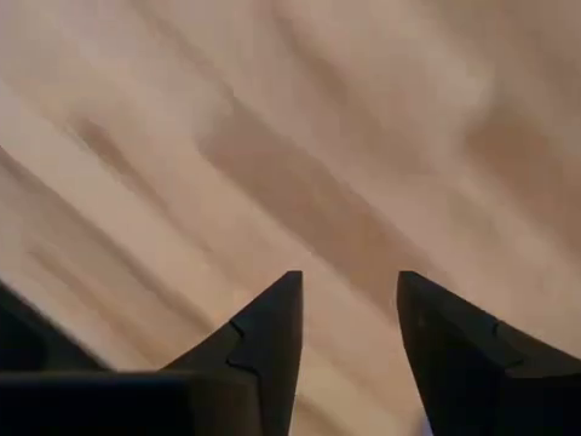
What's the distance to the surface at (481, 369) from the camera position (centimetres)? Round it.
Roughly 6 cm from the viewpoint.
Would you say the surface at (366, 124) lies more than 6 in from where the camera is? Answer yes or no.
Yes.
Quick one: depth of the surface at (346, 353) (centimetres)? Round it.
About 25 cm.
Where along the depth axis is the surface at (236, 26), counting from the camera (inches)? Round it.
Around 8 in.
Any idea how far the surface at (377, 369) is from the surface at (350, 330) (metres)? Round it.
Just about 0.03 m.
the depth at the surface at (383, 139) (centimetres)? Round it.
Roughly 21 cm from the viewpoint.
